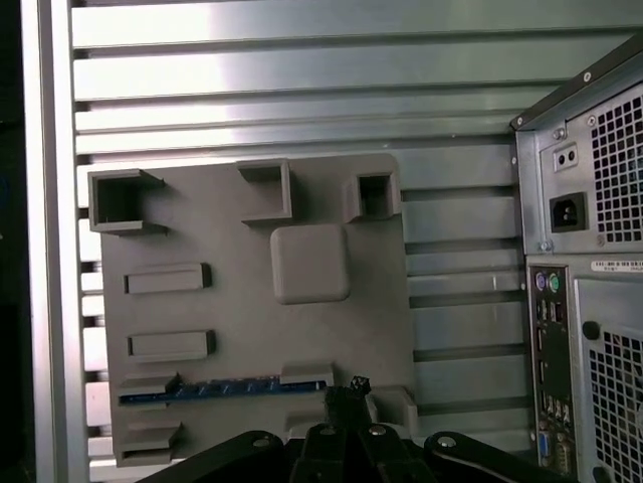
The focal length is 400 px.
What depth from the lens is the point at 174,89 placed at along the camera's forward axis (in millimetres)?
294

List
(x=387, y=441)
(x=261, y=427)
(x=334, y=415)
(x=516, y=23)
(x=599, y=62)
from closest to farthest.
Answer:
(x=387, y=441) < (x=334, y=415) < (x=599, y=62) < (x=261, y=427) < (x=516, y=23)

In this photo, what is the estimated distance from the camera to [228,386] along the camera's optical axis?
26.8cm

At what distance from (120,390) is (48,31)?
267mm

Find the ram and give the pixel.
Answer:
[220,388]

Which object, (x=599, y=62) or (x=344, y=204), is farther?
(x=344, y=204)

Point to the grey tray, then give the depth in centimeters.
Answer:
(251,333), 28.3 centimeters

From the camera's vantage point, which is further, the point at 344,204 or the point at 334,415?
the point at 344,204

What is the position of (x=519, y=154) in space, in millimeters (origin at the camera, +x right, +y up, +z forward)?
(147, 68, 291)

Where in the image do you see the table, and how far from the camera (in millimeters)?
[251, 110], 296 millimeters

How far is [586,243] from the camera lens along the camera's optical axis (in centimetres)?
24.3

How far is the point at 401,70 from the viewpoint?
0.299 m

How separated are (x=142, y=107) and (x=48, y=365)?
20.1 centimetres

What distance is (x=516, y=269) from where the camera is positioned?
0.974ft

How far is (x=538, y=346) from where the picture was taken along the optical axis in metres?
0.277

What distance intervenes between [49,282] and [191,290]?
4.16 inches

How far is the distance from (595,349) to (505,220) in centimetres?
11.0

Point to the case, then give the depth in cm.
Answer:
(583, 302), 22.8 cm

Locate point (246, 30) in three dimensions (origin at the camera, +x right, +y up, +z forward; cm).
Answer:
(-5.5, 16.2, 29.7)

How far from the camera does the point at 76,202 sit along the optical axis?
0.290m

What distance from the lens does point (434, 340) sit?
29.3 centimetres
